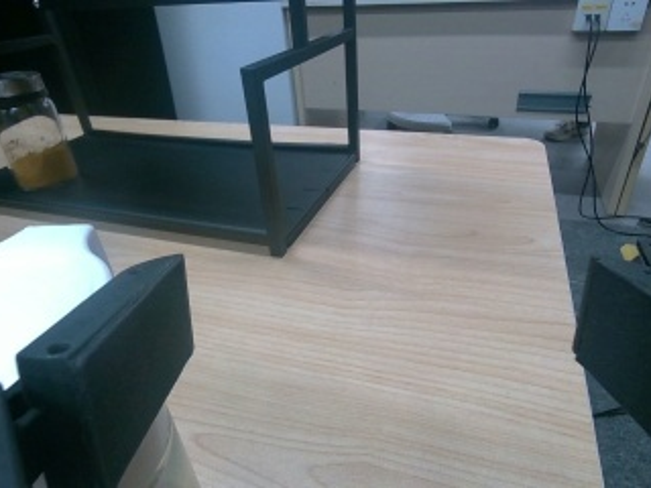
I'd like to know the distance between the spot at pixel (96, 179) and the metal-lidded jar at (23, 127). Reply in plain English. The 3D distance between the spot at pixel (96, 179) and the metal-lidded jar at (23, 127) comes to 8.7 cm.
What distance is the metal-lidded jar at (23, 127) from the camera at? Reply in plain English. The camera depth at the metal-lidded jar at (23, 127) is 48.7 cm.
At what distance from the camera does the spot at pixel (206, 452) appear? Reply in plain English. The picture puts the spot at pixel (206, 452) at a depth of 21.8 cm.
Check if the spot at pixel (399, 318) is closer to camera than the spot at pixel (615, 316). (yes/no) no
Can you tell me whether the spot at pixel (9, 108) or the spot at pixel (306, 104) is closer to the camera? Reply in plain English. From the camera's viewpoint, the closer of the spot at pixel (9, 108) and the spot at pixel (306, 104) is the spot at pixel (9, 108).
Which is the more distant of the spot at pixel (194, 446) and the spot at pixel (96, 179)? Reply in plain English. Of the spot at pixel (194, 446) and the spot at pixel (96, 179), the one farther from the camera is the spot at pixel (96, 179).
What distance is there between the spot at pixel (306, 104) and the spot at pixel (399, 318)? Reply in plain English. As the crow flies, the spot at pixel (306, 104) to the spot at pixel (399, 318) is 165.9 cm.
